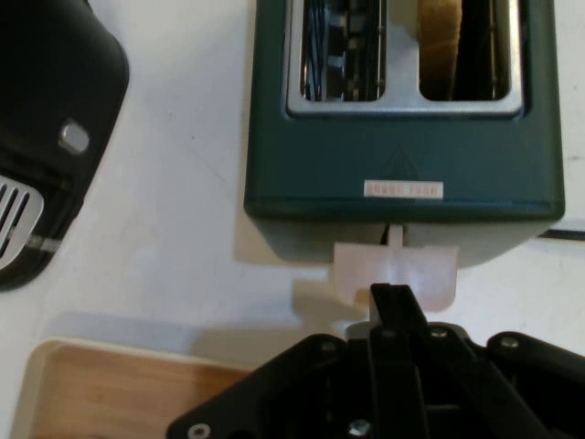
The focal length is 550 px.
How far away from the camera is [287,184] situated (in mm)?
218

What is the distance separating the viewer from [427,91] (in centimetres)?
25.7

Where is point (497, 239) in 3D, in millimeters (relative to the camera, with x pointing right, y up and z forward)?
(91, -9, 247)

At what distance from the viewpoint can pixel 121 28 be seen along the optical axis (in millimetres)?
420

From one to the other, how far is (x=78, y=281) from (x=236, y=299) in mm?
112

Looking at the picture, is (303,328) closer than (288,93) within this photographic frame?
No

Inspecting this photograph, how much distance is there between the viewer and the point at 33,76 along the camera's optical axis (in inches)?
12.32

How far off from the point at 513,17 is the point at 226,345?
254 millimetres

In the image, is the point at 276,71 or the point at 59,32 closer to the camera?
the point at 276,71

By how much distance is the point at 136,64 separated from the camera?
1.355 feet

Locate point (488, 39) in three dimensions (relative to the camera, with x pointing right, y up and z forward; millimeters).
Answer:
(84, 77, 240)

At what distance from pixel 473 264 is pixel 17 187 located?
0.30 meters

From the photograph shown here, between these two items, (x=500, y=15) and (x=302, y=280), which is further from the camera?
(x=302, y=280)

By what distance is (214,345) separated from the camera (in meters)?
0.37

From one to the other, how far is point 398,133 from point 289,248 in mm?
108

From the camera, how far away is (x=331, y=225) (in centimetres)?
22.7

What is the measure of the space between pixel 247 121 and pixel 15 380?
236 mm

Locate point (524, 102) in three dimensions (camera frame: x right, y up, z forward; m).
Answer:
(0.089, 0.045, 0.216)

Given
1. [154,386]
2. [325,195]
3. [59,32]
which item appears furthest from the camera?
[154,386]

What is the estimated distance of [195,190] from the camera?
38.9 cm

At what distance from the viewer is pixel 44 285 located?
1.268 feet

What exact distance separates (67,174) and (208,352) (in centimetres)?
15.2

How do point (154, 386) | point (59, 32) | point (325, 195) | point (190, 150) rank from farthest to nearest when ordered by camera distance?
point (190, 150) → point (154, 386) → point (59, 32) → point (325, 195)
